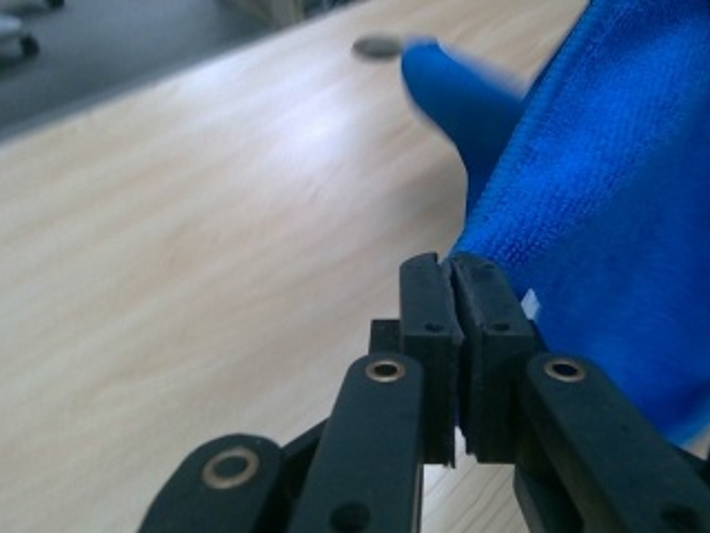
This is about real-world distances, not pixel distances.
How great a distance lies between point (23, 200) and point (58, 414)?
0.17 metres

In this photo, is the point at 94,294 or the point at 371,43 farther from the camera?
the point at 371,43

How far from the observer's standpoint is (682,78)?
138 millimetres

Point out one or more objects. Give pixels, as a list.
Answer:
- cloth (657, 200)

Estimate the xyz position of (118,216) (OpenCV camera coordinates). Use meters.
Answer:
(-0.149, -0.032, 0.320)

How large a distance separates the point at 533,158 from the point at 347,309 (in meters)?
0.15

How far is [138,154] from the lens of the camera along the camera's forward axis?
14.13 inches

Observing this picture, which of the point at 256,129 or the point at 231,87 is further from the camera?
the point at 231,87

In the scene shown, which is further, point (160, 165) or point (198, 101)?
point (198, 101)

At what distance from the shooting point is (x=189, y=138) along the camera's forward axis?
1.207 ft

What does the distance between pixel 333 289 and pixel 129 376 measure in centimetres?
11.1

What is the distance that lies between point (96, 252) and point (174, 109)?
148 millimetres

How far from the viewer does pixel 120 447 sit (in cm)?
22.6

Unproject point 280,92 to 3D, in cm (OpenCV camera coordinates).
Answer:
(-6.0, -14.4, 40.4)

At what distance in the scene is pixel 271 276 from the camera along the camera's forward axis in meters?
0.28

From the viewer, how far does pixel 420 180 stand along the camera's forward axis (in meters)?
0.33

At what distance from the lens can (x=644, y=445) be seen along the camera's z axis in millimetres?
49

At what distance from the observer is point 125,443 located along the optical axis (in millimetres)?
227
